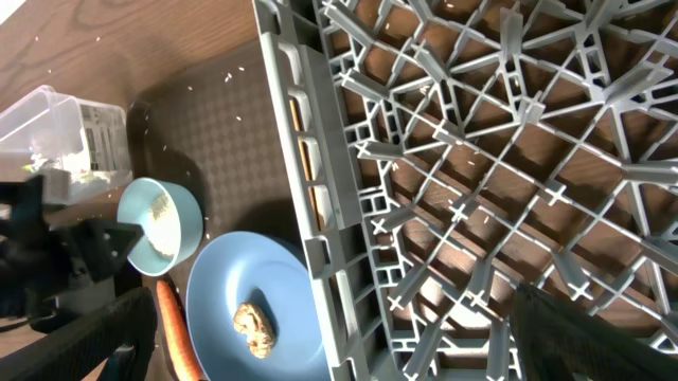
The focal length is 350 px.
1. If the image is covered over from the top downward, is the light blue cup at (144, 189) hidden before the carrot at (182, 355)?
yes
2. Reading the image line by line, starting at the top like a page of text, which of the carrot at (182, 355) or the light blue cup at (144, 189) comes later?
the carrot
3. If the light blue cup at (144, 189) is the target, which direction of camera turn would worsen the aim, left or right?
right
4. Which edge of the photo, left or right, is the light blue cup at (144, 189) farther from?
right
